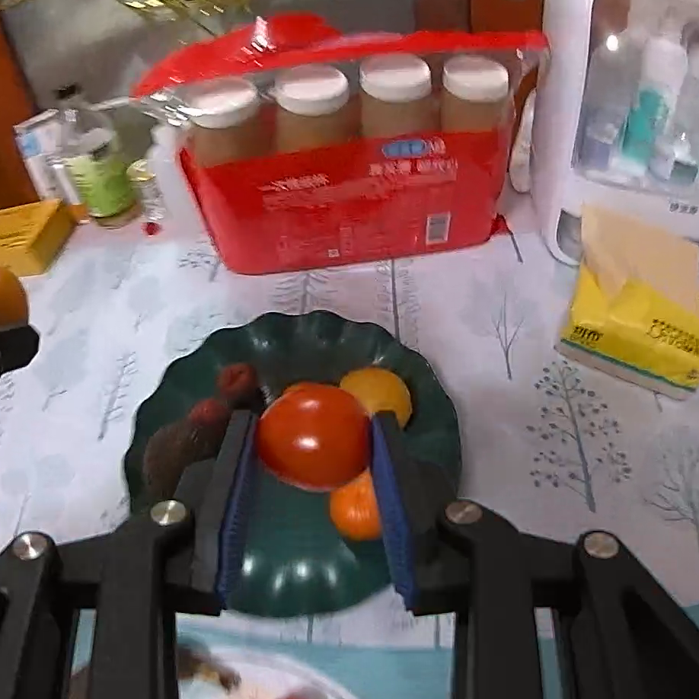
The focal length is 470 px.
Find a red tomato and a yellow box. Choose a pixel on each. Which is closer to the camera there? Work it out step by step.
Red tomato: at (313, 439), depth ≈ 10.6 cm
Yellow box: at (21, 237), depth ≈ 50.8 cm
Comparison: 10.6 < 50.8
Answer: red tomato
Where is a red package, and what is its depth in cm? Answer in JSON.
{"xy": [359, 199], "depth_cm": 38.3}
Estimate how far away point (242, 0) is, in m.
0.447
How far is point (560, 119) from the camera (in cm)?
32.9
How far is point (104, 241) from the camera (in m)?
0.547
